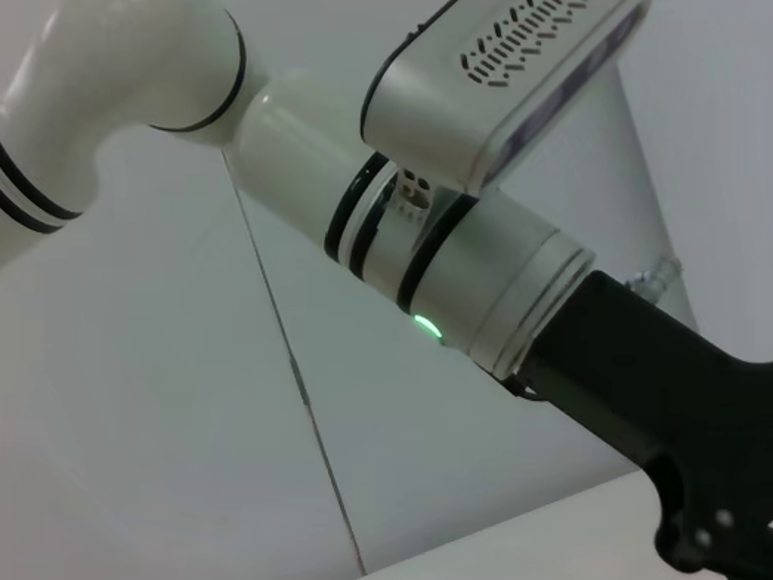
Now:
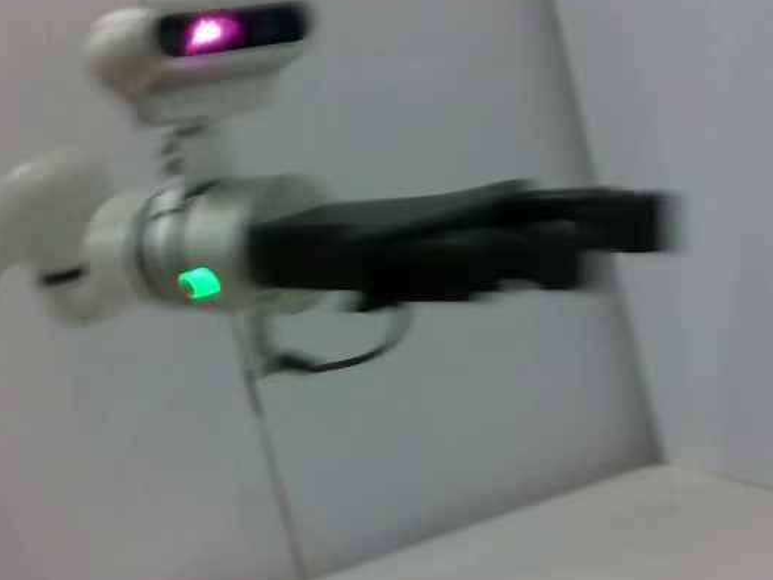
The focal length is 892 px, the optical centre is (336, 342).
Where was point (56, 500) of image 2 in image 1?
[118, 503]
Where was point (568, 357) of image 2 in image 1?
hidden
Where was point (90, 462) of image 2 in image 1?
[150, 463]
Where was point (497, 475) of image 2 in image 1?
[564, 461]
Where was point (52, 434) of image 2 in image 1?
[111, 436]
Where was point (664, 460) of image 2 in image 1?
hidden
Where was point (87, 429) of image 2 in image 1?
[145, 430]
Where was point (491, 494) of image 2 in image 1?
[559, 481]
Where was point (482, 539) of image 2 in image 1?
[553, 526]
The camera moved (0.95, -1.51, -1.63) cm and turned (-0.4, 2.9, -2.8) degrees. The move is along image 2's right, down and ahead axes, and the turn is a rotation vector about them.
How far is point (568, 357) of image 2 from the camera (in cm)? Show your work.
Match in image 1: hidden, so can't triangulate
Depth by eye ≈ 88.1 cm
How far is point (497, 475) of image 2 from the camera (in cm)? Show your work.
Match in image 1: (564, 461)
Lens distortion: small
Corrected for the turn = (564, 461) rotated by (0.4, -2.9, 2.8) degrees = (510, 463)
Parallax in x = 510 − 497 = 13 px
Pixels from centre = 510 − 336 = 174 px
Depth = (focal length × move right − pixels from centre × move ahead) / parallax = (892 × 0.95 − 174 × (-1.63)) / 13 = (847.4 − (-283.62)) / 13 = 1131.02 / 13 = 87.0 cm
